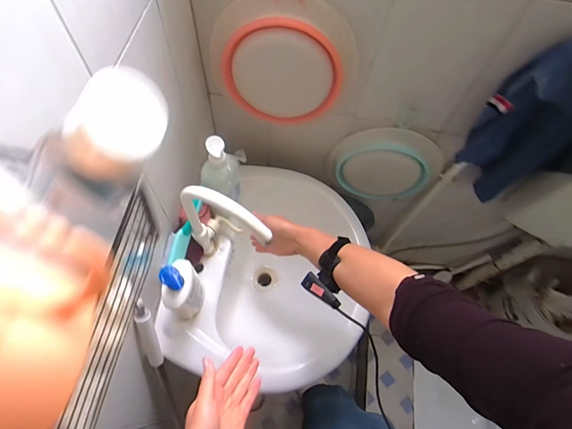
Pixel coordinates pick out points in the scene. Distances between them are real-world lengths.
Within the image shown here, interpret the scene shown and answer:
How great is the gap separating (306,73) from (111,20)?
364 millimetres

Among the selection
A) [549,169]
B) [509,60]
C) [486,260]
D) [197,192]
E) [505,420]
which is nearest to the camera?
[505,420]

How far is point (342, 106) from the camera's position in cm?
77.7

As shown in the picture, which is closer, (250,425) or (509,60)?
(509,60)

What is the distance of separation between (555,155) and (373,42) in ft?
1.415

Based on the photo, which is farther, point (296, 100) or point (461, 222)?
point (461, 222)

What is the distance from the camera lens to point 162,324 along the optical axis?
26.58 inches

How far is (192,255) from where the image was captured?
0.701 metres

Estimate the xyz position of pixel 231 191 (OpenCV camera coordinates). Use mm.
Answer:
(-113, -47, 706)

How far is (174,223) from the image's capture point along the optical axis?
0.719 m

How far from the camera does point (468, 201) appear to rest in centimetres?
94.8

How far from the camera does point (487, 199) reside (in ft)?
2.769

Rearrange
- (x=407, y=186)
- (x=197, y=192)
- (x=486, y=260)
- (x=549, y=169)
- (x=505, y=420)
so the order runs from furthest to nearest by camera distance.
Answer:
1. (x=486, y=260)
2. (x=407, y=186)
3. (x=549, y=169)
4. (x=197, y=192)
5. (x=505, y=420)

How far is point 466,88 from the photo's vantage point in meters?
0.696

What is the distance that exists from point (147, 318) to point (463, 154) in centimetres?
73.1

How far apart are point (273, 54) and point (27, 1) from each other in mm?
426

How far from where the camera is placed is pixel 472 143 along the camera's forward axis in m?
0.743

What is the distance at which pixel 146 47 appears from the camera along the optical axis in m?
0.516

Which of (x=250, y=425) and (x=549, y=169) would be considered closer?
(x=549, y=169)

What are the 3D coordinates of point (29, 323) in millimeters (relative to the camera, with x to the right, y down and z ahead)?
(-95, 40, 121)

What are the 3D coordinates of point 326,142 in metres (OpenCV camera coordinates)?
(0.101, -0.180, 0.882)

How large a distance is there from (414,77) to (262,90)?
0.300m

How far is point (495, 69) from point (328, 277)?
1.639 feet
